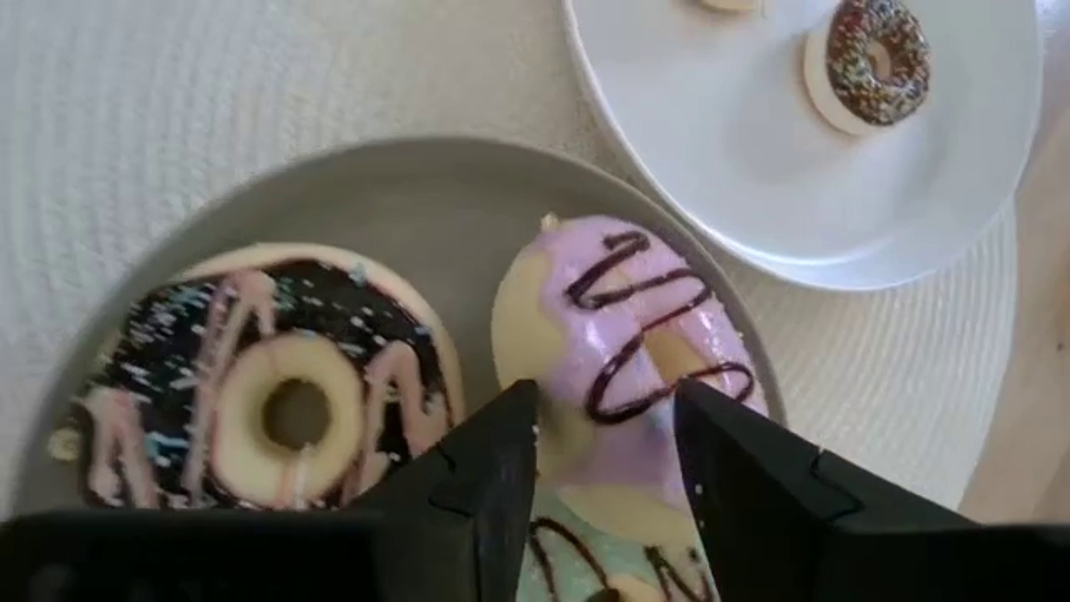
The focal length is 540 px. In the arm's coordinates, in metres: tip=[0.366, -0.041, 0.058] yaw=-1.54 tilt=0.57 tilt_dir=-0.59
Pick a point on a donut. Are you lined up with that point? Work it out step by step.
Donut: pixel (866, 72)
Spot straight below the gripper: (590, 401)
Error right in the picture ≈ 0.123 m
Error up in the picture ≈ 0.109 m
Picture right, in the arm's axes = (cos(yaw), sin(yaw)) = (cos(-1.54), sin(-1.54)) = (0.031, -1.000)
Picture up, in the arm's axes = (-sin(yaw), cos(yaw)) = (1.000, 0.031)
Move = error right × picture right + error up × picture up = 0.123 × (0.031, -1.000) + 0.109 × (1.000, 0.031) = (0.113, -0.120) m
Goal = tip + move = (0.366, -0.041) + (0.113, -0.120) = (0.479, -0.161) m
Distance to move = √(0.113² + (-0.120)²) = 0.165 m
Lined up (within 0.02 m)? 0.165 ≥ 0.02, so no
